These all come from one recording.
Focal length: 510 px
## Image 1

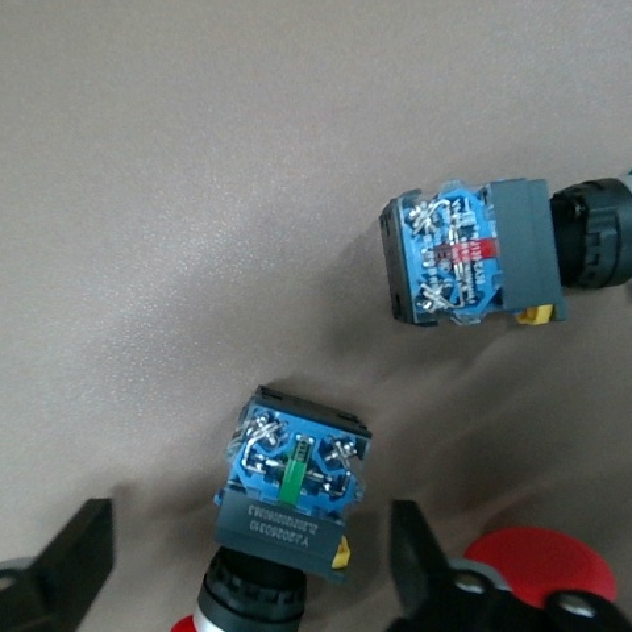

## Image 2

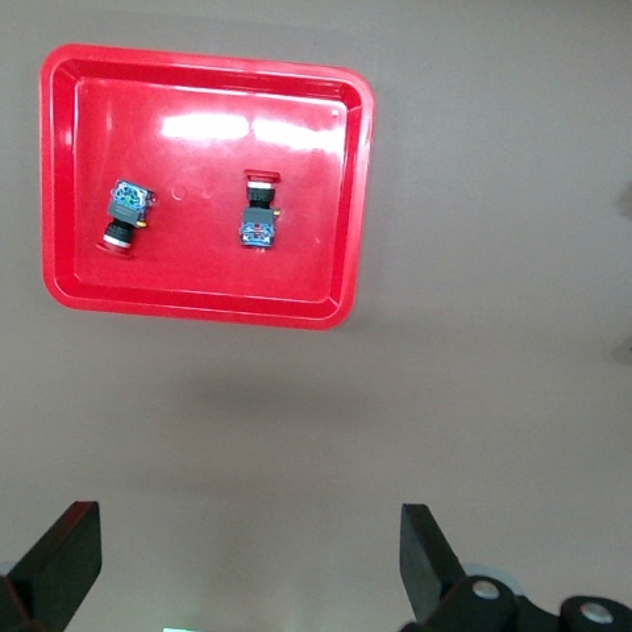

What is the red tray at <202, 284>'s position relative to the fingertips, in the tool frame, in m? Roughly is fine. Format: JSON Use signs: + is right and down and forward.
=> {"right_m": -0.08, "down_m": -0.07, "forward_m": 0.41}
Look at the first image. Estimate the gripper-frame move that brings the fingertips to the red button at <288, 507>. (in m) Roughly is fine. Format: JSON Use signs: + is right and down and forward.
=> {"right_m": 0.01, "down_m": -0.02, "forward_m": -0.03}
